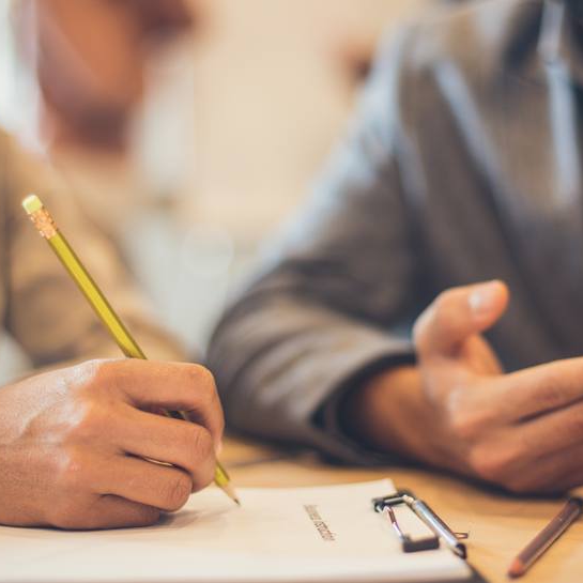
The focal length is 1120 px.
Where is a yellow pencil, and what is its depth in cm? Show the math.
Position in the image: (100, 306)
Edge pixels: (27, 197), (238, 502)
Span in pixels = sqrt((238 - 27)**2 + (502 - 197)**2) = 371 px
Physical span ~ 17.0 cm
Distance = focal length * physical span / span in pixels = 1120 * 17.0 / 371 = 51.3 cm
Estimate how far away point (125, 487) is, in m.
0.483
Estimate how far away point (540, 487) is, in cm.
56.7
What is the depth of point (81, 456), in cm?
48.0
